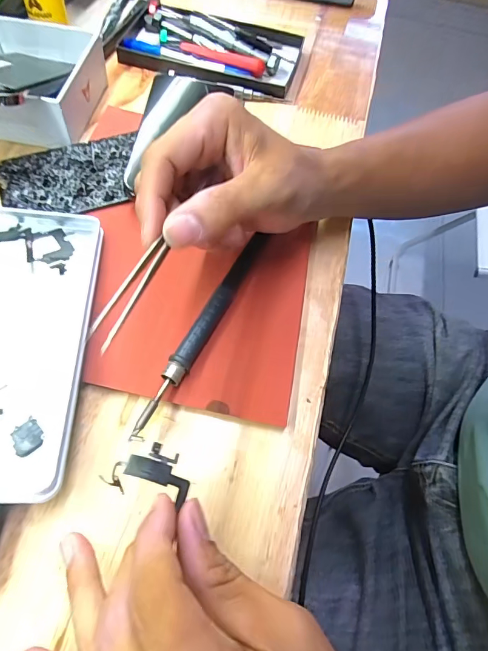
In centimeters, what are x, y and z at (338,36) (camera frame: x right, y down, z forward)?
(10.6, -33.2, 46.2)

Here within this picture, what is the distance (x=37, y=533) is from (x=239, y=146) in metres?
0.226

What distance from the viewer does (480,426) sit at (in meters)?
0.348

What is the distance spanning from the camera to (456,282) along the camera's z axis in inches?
46.78

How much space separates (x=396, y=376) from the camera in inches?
16.75

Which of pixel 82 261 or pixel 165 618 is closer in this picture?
pixel 165 618

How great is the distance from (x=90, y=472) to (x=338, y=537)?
29.6 centimetres

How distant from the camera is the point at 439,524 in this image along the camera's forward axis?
14.08 inches

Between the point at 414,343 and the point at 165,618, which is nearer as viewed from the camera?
the point at 165,618

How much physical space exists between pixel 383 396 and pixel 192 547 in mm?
311

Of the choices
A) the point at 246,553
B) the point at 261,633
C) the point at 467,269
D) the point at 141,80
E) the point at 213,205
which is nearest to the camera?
the point at 261,633

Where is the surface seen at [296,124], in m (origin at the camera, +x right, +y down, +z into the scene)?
(0.049, -0.195, 0.390)

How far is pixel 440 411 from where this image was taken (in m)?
0.412

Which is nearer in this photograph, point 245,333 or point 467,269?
point 245,333

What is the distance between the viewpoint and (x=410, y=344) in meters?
0.425

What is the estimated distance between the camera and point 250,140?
210 mm

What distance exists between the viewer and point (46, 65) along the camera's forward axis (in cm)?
35.6

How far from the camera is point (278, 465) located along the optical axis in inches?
9.20

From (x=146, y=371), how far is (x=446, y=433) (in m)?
0.287

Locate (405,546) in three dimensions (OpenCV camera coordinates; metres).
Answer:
(0.147, 0.204, 0.394)

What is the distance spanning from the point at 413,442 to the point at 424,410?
36 millimetres

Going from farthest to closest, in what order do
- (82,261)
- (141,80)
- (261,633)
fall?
(141,80) > (82,261) > (261,633)

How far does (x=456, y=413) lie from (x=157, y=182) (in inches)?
13.70
